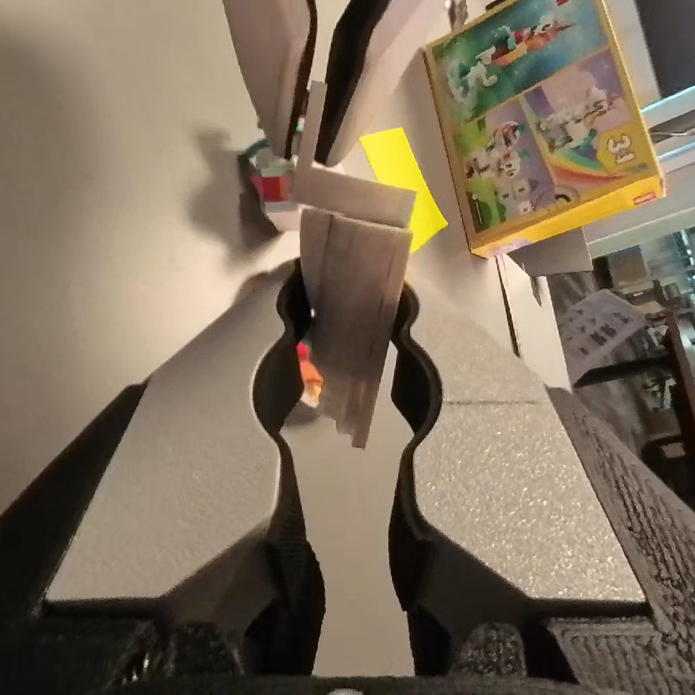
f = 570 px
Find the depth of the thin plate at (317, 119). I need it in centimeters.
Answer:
The thin plate at (317, 119) lies at roughly 11.5 centimeters from the camera.
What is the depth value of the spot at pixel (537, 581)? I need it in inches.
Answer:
In this image, the depth of the spot at pixel (537, 581) is roughly 2.6 inches.
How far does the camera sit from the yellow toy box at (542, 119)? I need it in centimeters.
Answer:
The camera is separated from the yellow toy box at (542, 119) by 43.0 centimeters.
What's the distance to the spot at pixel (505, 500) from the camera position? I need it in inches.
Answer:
The camera is separated from the spot at pixel (505, 500) by 3.0 inches.
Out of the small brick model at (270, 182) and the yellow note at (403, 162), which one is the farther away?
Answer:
For the small brick model at (270, 182) versus the yellow note at (403, 162), the deeper object is the yellow note.
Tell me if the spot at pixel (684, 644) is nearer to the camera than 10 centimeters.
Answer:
Yes
